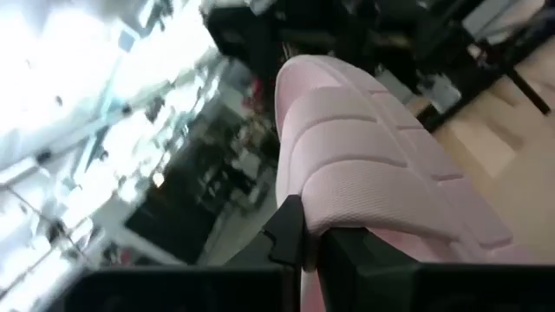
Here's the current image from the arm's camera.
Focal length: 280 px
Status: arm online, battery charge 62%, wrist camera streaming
- need distance the spot at pixel (381, 165) to the pink slide at pixel (355, 192)
Measure in cm. Reply in plain English.
- Close to 1.7 centimetres.
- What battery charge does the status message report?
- The battery charge is reported as 62%.
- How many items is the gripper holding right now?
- The gripper is holding one item.
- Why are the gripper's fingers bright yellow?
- They aren't yellow; they're black.
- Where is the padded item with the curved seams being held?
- It is held between the black fingers of the gripper.
